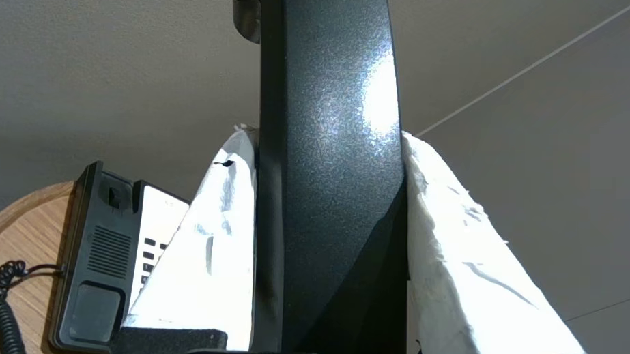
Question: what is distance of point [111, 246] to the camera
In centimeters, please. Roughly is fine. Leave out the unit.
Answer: 50

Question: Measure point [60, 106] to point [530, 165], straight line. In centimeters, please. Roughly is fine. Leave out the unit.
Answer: 91

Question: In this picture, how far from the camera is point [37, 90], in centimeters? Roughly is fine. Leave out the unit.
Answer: 48

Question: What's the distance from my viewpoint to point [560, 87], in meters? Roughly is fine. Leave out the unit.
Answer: 0.98

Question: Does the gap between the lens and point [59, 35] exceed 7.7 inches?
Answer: Yes.

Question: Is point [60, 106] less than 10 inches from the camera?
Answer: No.

